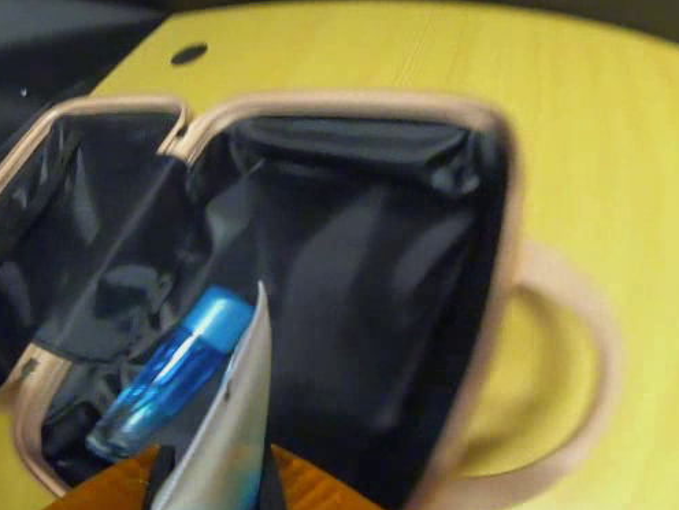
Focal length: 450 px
1. Looking at this photo, what's the depth of the spot at pixel [507, 103]?
[A] 6.4 in [B] 13.3 in
B
2. is the spot at pixel [530, 17] closer than 40 in to the camera
[A] Yes [B] No
A
3. How far is the spot at pixel [154, 281] from where the picture was taken?
[A] 8.0 in [B] 11.3 in
B
4. Tell me the distance from the camera to the spot at pixel [160, 147].
[A] 6.1 in [B] 2.8 in [C] 12.9 in
C
5. Which sits in front relative to the camera, the spot at pixel [285, 270] or the spot at pixel [520, 480]?
[A] the spot at pixel [520, 480] [B] the spot at pixel [285, 270]
A
6. the depth at the spot at pixel [531, 188]?
[A] 11.6 in [B] 7.5 in
A
7. how far is the spot at pixel [530, 17] from the spot at pixel [285, 270] in real life
[A] 9.6 in [B] 16.3 in
B
